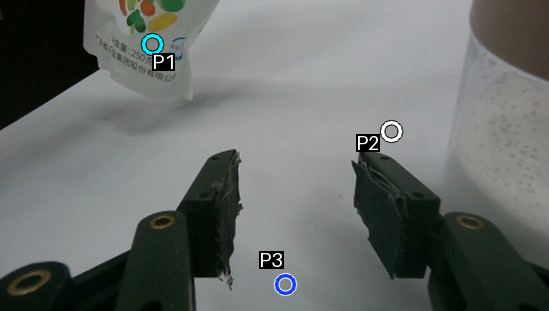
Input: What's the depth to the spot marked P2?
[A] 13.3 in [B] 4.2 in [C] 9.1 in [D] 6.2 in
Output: [D]
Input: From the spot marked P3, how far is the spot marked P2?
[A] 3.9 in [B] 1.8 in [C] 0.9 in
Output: [A]
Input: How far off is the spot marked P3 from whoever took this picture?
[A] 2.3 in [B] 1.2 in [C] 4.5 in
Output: [C]
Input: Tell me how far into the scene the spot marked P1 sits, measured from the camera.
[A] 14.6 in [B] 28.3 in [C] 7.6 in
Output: [C]
